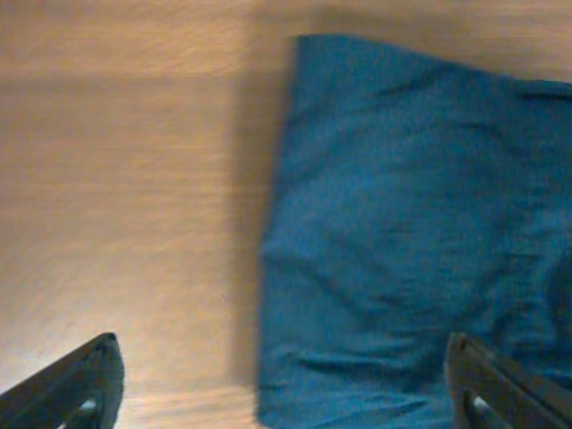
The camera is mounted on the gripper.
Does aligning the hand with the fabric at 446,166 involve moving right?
yes
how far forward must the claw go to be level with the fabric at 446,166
The fingertips would draw level with the fabric at 446,166 after a forward move of 6.6 in.
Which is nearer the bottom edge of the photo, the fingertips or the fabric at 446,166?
The fingertips are closer to the bottom edge than the fabric at 446,166.
